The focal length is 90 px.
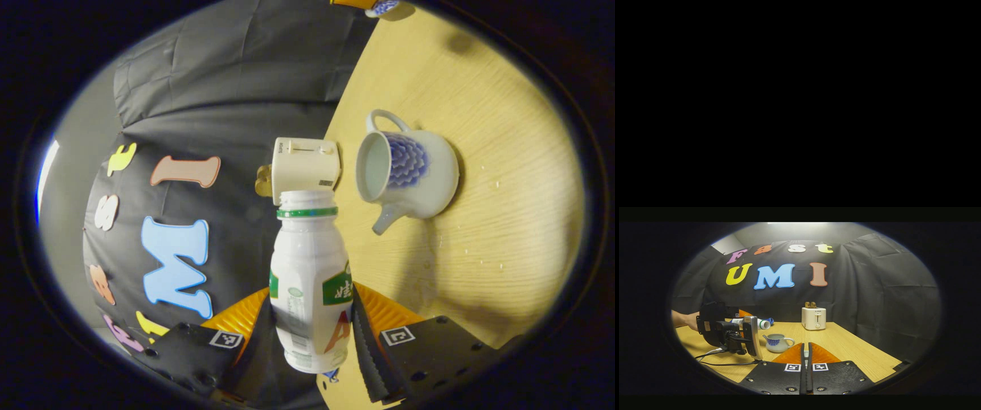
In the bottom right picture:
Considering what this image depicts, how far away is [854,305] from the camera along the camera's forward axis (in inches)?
25.08

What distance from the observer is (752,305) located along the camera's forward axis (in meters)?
0.711

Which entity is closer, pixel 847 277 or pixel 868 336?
pixel 868 336

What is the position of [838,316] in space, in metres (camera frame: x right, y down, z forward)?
(0.349, 0.012, 0.724)

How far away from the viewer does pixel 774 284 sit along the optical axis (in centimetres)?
67.4

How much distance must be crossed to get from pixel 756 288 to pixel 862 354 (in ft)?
2.982

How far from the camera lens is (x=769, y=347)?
0.896 feet

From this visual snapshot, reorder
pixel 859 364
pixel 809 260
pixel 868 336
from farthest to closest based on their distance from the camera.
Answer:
pixel 809 260 → pixel 868 336 → pixel 859 364

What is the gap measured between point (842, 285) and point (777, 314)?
0.659 metres

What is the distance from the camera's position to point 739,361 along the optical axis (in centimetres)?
17.0

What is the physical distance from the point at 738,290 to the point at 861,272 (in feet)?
4.040

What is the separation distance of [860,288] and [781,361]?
0.811 metres

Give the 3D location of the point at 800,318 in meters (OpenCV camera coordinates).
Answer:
(0.002, 0.025, 0.737)

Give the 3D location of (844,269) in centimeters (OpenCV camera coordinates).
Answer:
(43.8, -51.3, 62.2)

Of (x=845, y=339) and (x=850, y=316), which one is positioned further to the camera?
(x=850, y=316)

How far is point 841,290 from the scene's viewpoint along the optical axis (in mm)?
671

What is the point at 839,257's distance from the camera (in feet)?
1.995

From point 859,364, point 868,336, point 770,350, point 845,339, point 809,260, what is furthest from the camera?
point 809,260

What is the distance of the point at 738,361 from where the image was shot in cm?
16.7

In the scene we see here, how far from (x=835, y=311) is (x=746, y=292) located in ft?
2.836

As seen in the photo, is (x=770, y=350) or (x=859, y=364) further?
(x=770, y=350)

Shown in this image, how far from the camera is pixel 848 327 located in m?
0.679

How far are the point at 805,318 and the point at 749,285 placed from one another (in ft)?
2.110
